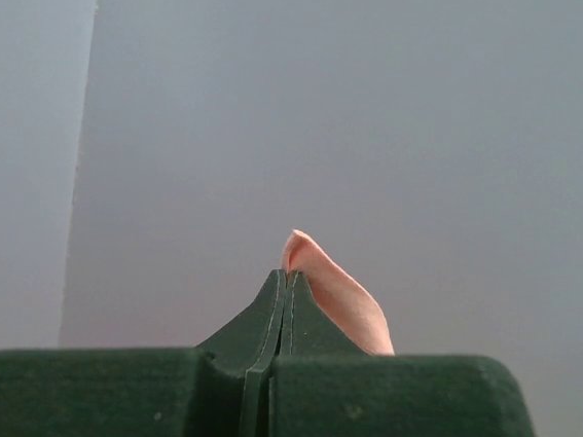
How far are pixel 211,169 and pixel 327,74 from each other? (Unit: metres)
0.219 metres
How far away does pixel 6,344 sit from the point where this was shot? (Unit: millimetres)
538 millimetres
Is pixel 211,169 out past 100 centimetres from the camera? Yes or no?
No
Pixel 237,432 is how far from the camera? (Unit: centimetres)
5.5 centimetres
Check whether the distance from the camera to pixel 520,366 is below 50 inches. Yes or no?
Yes
